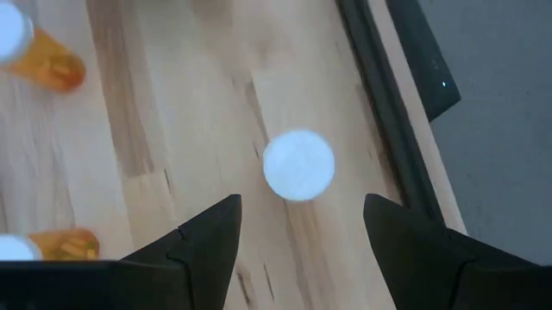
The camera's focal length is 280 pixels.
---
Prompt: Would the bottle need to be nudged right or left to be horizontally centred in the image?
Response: Right.

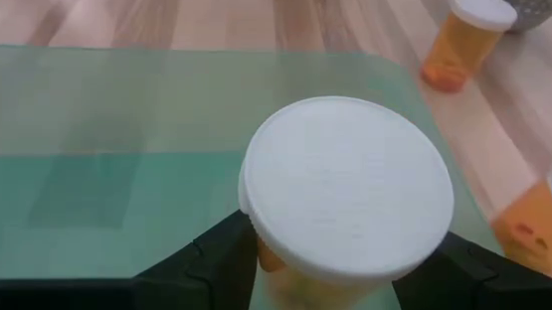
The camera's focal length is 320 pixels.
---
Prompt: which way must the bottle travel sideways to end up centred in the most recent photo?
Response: Left.

